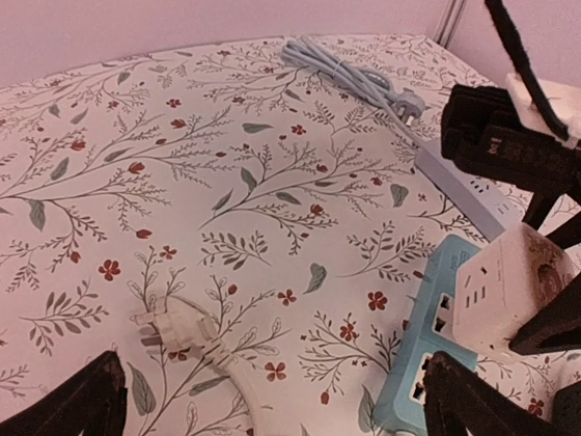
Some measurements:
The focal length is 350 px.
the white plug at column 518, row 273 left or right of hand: right
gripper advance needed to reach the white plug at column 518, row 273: 2.0 in
